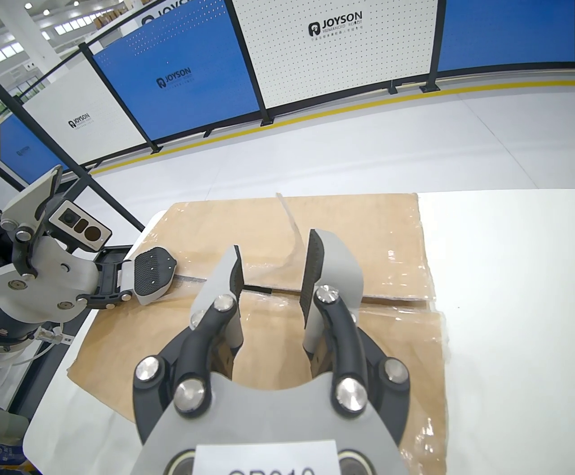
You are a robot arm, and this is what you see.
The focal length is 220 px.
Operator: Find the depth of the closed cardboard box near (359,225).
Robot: 0.7 ft
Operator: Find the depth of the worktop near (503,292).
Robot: 0.9 ft
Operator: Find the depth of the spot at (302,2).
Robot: 4.9 ft
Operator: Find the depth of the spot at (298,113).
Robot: 7.2 ft
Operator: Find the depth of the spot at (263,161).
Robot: 6.0 ft
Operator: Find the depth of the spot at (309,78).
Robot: 6.3 ft
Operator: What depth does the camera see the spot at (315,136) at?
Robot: 6.1 ft
